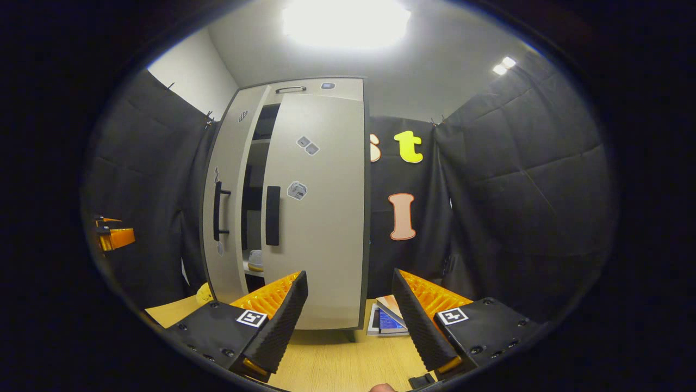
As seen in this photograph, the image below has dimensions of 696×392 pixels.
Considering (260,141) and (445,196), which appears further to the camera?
(445,196)

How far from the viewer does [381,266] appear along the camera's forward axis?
97.6cm

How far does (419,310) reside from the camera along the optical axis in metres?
0.075

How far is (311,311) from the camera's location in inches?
13.08

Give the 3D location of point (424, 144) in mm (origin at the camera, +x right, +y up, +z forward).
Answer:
(559, 469, 1153)

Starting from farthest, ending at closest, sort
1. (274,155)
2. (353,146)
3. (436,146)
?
(436,146) → (353,146) → (274,155)

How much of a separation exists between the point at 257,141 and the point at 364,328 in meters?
0.793

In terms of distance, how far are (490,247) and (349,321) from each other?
0.721 meters

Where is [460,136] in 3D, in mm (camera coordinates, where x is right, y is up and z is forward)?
(710, 458, 882)

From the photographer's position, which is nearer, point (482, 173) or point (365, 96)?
point (365, 96)

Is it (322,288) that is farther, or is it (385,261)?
(385,261)

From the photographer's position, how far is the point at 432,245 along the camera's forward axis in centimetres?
98.4

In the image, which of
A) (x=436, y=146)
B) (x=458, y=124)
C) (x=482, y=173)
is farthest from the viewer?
(x=436, y=146)

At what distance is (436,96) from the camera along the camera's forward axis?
119.9 centimetres

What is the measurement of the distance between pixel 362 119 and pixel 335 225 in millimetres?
332

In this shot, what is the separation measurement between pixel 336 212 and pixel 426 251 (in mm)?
868

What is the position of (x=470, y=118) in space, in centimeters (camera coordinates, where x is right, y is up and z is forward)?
(75.1, 57.2, 77.7)

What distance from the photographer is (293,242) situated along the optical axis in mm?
333

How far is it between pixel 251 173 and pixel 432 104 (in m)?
1.530

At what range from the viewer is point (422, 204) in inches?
41.28

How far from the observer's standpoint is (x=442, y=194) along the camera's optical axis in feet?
3.379

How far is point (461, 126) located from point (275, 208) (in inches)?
46.61

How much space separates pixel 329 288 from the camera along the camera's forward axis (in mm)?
346
